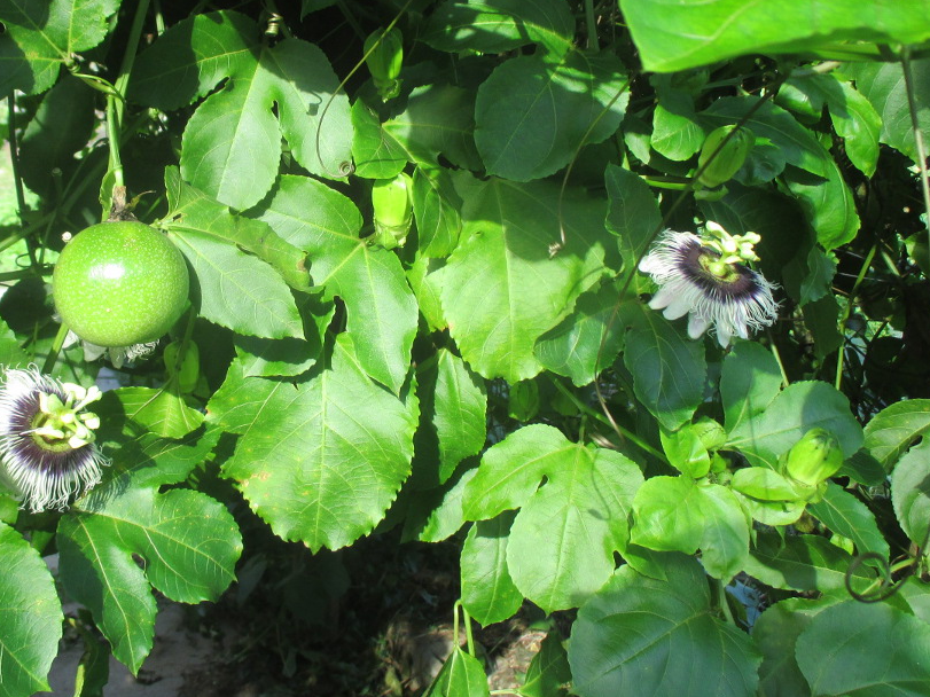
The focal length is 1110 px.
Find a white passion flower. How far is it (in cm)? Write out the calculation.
Location: (44, 436)
Edge pixels: (10, 368), (72, 498)
Span in the image = sqrt((72 - 10)^2 + (498 - 368)^2) = 144 px
Physical span ≈ 6.4 cm
Distance from the camera = focal length * physical span / span in the image = 1110 * 6.4 / 144 = 49.3 cm
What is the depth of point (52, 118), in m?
0.657
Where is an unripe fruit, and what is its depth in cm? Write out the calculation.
Location: (120, 284)
Edge pixels: (55, 290), (187, 277)
Span in the image = sqrt((187 - 55)^2 + (290 - 277)^2) = 133 px
Physical span ≈ 5.6 cm
Distance from the camera = focal length * physical span / span in the image = 1110 * 5.6 / 133 = 46.7 cm
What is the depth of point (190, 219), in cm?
52.1
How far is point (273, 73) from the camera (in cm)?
57.4
